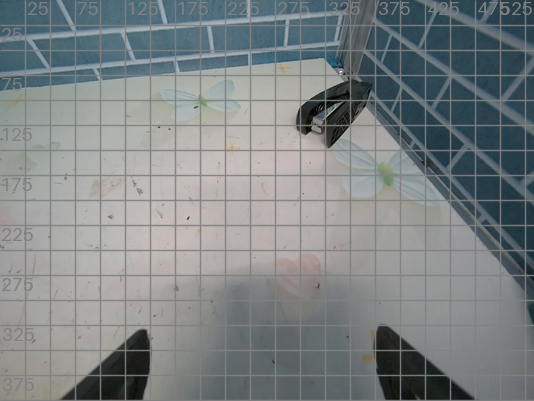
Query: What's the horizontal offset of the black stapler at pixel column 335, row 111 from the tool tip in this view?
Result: It comes to 0.092 metres right.
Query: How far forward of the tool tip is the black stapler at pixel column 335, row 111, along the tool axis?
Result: Approx. 0.215 metres.
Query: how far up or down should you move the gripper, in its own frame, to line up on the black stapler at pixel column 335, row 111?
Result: 0.064 metres up in the wrist view.
